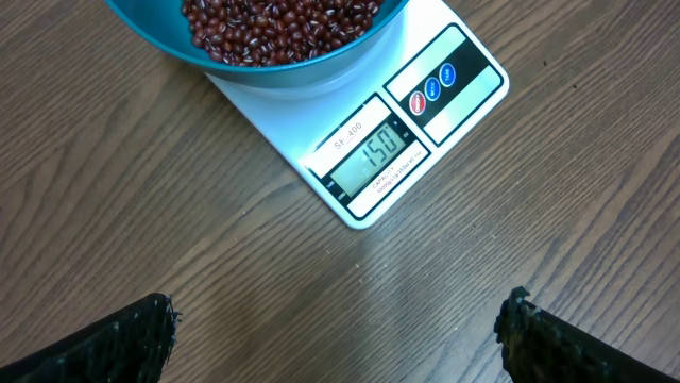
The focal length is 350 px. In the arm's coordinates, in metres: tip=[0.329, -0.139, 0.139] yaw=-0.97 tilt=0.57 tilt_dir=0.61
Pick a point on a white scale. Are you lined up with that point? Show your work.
White scale: pixel (362, 128)
Where the gripper would land: (341, 264)
Error right in the image ≈ 0.014 m
Error up in the image ≈ 0.091 m
Image right, in the arm's axes = (cos(yaw), sin(yaw)) = (cos(-0.97), sin(-0.97)) = (0.565, -0.825)
Image up, in the arm's axes = (-sin(yaw), cos(yaw)) = (0.825, 0.565)
Move = error right × image right + error up × image up = 0.014 × (0.565, -0.825) + 0.091 × (0.825, 0.565) = (0.083, 0.040) m
Target = tip + move = (0.329, -0.139) + (0.083, 0.040) = (0.412, -0.099) m
Distance to move = √(0.083² + 0.040²) = 0.092 m
Lined up (within 0.02 m)? 0.092 ≥ 0.02, so no
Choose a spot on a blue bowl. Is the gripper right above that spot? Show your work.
Blue bowl: pixel (152, 16)
Where the gripper would land: (341, 264)
Error right in the image ≈ -0.101 m
Error up in the image ≈ 0.134 m
Image right, in the arm's axes = (cos(yaw), sin(yaw)) = (cos(-0.97), sin(-0.97)) = (0.565, -0.825)
Image up, in the arm's axes = (-sin(yaw), cos(yaw)) = (0.825, 0.565)
Move = error right × image right + error up × image up = -0.101 × (0.565, -0.825) + 0.134 × (0.825, 0.565) = (0.053, 0.159) m
Target = tip + move = (0.329, -0.139) + (0.053, 0.159) = (0.382, 0.020) m
Distance to move = √(0.053² + 0.159²) = 0.168 m
Lined up (within 0.02 m)? 0.168 ≥ 0.02, so no
